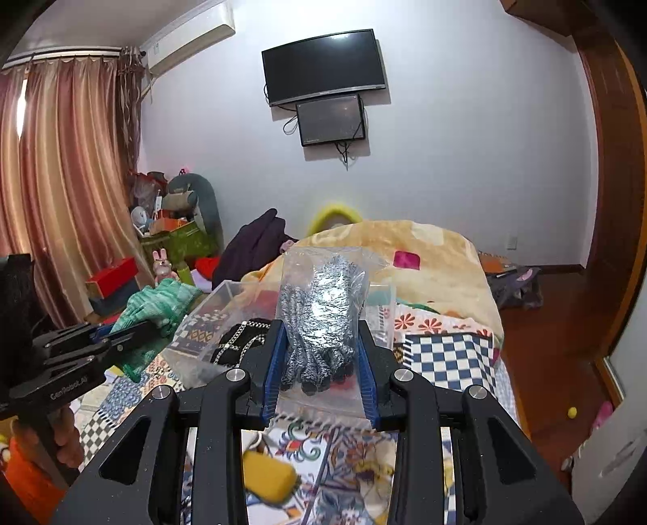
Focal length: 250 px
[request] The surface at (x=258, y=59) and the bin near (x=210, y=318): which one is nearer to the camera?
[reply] bin near (x=210, y=318)
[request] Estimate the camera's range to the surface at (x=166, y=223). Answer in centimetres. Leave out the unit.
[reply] 144.8
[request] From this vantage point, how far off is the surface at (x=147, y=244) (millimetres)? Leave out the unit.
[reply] 1526
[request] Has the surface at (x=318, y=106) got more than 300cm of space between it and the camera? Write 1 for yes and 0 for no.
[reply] 0
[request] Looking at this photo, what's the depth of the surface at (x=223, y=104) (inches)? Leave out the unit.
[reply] 56.4
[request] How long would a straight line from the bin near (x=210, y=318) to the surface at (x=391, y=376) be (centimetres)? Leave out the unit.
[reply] 31.5
